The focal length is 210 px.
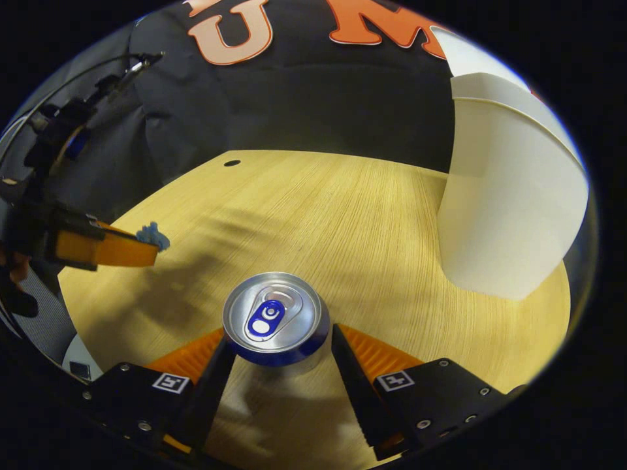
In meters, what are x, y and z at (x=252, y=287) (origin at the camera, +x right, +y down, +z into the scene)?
(-0.038, 0.038, 0.124)

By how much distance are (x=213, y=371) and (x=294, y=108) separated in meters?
0.63

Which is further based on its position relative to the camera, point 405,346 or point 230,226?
point 230,226

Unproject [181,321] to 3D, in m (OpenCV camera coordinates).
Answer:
(-0.154, 0.119, 0.193)

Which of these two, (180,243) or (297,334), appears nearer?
(297,334)

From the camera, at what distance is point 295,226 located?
329mm

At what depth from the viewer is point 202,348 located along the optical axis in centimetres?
10.0

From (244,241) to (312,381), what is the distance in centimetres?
23.7

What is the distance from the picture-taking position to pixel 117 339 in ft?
0.49

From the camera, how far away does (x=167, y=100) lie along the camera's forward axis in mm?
423

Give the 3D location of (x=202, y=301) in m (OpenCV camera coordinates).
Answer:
(-0.134, 0.093, 0.219)

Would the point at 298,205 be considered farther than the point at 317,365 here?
Yes

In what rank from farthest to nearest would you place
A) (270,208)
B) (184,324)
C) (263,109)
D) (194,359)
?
(263,109), (270,208), (184,324), (194,359)

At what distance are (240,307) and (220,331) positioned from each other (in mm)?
39

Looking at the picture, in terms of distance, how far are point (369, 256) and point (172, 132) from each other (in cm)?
73.7

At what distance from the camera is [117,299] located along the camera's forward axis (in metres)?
0.20

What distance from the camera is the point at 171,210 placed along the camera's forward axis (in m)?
0.39

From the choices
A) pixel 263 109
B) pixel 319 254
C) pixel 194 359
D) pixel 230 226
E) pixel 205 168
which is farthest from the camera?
pixel 205 168

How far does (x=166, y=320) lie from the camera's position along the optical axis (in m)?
0.19

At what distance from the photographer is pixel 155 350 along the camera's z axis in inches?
6.15

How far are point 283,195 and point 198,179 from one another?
11.38 inches

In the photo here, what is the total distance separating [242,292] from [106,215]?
2.925 feet

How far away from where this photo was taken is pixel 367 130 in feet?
1.59
